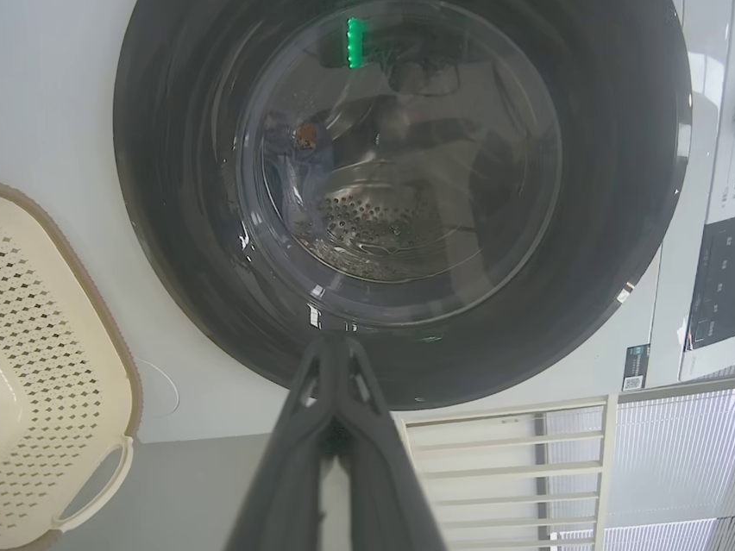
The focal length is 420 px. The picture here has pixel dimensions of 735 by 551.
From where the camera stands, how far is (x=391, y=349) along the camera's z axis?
446 millimetres

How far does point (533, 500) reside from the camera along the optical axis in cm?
188.1

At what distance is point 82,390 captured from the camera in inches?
17.67

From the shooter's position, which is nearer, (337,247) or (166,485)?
(337,247)

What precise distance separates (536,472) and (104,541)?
1.723 m

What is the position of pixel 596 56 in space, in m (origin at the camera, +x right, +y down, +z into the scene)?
(0.167, -0.160, 0.320)

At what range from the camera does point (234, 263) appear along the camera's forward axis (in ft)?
1.334

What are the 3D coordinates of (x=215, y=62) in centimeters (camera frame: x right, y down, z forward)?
(-11.9, -16.7, 33.2)

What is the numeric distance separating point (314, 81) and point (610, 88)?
235 mm

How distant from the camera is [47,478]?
372mm

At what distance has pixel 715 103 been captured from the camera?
1.149ft

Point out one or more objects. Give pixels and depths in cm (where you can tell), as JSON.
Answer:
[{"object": "white rail", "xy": [510, 420]}, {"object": "door", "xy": [181, 188], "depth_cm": 37.1}]

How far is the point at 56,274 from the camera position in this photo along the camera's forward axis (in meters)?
0.407

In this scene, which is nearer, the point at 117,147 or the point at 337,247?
the point at 117,147

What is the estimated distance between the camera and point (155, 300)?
1.510 feet

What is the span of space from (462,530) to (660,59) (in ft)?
7.361

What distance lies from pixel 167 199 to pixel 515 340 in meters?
0.354
